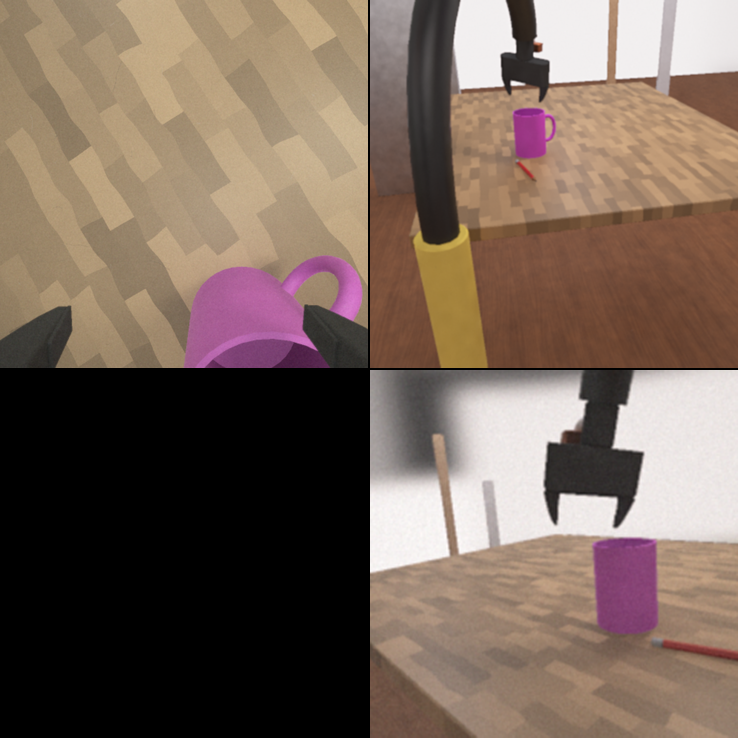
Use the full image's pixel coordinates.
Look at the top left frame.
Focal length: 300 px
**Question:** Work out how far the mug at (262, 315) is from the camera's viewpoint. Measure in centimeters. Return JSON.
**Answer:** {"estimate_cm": 14.5}

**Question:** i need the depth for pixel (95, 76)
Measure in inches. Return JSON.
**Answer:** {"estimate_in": 10.0}

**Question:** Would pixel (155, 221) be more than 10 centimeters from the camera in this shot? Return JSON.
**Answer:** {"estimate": true}

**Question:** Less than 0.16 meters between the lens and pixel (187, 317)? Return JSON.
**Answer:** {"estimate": false}

